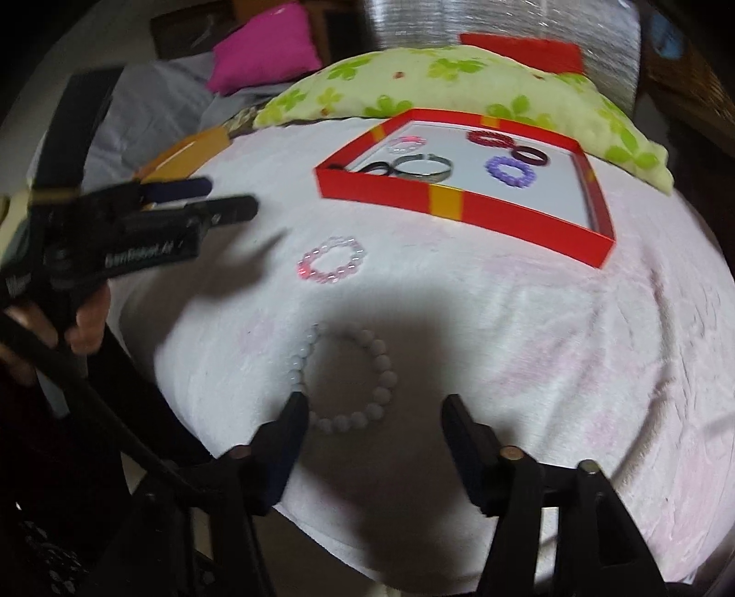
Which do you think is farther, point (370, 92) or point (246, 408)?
point (370, 92)

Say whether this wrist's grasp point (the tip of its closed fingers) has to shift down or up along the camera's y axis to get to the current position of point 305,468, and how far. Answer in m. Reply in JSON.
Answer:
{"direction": "down", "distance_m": 0.043}

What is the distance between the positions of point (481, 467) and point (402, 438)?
6.7 centimetres

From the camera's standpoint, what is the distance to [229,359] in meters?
0.181

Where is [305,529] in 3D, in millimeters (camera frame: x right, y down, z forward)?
(-41, 125, 134)

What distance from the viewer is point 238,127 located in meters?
0.531

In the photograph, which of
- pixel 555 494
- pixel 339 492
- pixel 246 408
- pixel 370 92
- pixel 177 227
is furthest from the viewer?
pixel 370 92

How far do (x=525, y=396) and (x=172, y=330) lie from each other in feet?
0.911

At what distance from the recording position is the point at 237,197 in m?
0.153

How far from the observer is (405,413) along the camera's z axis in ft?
0.458

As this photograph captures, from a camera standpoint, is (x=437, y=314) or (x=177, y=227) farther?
(x=437, y=314)

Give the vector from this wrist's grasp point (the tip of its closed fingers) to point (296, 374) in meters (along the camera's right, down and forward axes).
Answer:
(-0.047, -0.006, 0.033)

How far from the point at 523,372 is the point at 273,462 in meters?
0.130

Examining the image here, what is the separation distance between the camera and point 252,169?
13.78 inches

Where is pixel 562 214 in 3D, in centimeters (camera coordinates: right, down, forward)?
(17.6, -10.1, 20.3)

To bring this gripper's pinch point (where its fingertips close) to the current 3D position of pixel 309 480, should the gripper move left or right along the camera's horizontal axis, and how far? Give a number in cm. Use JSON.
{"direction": "left", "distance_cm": 3.5}

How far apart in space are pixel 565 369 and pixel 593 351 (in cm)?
2.7

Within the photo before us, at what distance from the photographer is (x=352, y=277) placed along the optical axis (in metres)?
0.191

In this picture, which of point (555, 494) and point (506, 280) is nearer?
point (555, 494)

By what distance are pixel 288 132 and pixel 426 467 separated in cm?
59.2

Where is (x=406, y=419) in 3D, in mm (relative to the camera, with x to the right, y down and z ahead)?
(18, 49, 138)

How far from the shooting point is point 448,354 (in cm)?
15.1

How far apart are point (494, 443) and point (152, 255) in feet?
0.525

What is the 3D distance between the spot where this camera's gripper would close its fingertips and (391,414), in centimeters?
1.8

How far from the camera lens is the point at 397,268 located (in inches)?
7.44

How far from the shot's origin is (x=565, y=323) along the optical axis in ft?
0.480

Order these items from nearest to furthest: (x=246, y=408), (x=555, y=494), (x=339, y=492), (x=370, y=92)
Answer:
(x=555, y=494)
(x=339, y=492)
(x=246, y=408)
(x=370, y=92)
